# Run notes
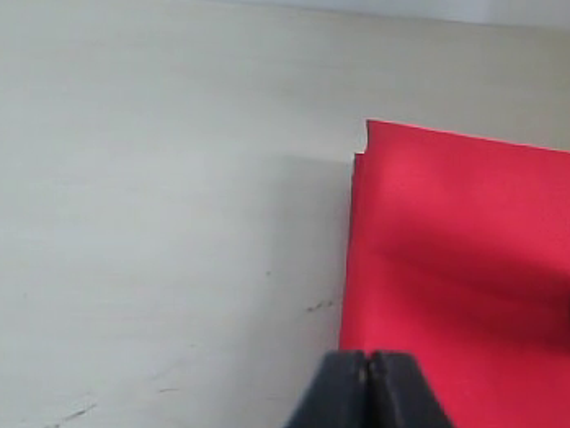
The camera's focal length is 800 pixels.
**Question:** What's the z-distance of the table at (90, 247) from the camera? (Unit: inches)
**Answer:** 16.5

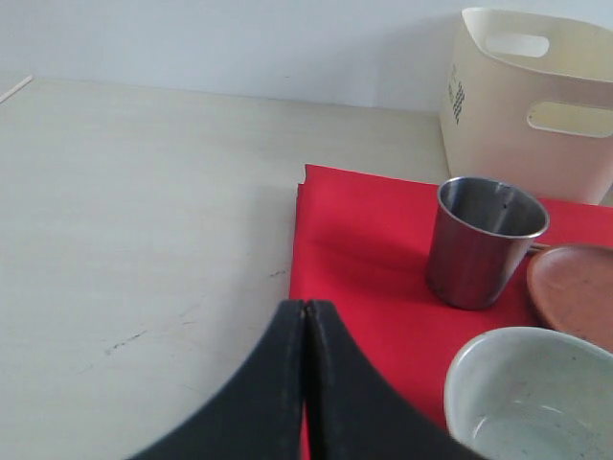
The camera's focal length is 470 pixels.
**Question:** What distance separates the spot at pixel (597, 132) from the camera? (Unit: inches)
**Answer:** 21.4

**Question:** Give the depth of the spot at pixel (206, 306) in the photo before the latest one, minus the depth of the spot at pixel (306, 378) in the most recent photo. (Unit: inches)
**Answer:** 11.3

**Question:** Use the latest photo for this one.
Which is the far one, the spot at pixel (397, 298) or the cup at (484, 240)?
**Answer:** spot at pixel (397, 298)

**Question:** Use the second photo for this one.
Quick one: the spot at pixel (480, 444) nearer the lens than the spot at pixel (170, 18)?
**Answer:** Yep

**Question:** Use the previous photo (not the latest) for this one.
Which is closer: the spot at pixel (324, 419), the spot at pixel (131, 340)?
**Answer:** spot at pixel (324, 419)

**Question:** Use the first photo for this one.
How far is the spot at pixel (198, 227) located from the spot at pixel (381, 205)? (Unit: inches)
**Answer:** 3.9

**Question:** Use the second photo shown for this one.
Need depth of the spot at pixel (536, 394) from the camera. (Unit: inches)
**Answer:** 11.4

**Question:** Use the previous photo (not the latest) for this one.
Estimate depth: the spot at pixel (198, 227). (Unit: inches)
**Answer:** 17.0

